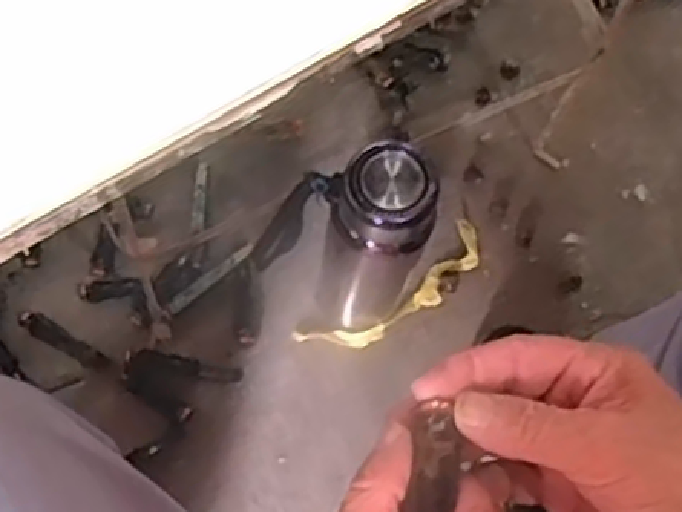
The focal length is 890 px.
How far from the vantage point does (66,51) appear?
1.277 feet

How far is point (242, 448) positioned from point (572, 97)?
1.490 feet

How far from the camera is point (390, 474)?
328 millimetres

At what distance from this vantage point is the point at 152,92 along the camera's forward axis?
0.39 metres

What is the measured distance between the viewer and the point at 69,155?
37.2cm

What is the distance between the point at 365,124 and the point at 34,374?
39.0 cm

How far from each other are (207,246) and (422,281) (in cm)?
20.0

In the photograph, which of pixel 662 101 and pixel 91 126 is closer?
pixel 91 126

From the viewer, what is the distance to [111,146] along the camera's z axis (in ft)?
1.24

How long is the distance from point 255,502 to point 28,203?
0.45 m

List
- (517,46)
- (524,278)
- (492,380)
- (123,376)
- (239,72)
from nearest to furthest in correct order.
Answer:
(492,380)
(239,72)
(123,376)
(524,278)
(517,46)

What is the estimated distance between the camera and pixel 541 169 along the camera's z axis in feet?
2.88

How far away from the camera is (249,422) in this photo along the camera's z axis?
30.37 inches

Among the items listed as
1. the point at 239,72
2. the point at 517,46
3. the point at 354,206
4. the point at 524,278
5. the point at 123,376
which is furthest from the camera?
the point at 517,46

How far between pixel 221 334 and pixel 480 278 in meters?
0.24

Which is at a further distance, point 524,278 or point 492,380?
point 524,278

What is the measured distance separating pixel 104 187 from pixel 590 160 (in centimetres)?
61.2

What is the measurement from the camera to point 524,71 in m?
0.92

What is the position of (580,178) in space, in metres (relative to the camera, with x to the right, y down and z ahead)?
(0.225, -0.070, 0.878)

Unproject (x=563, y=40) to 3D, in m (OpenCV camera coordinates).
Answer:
(0.218, -0.210, 0.933)

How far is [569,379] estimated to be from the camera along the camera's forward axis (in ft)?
1.15

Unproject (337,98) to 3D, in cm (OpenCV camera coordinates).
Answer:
(-0.5, -15.0, 89.0)

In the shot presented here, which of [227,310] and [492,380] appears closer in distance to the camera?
[492,380]
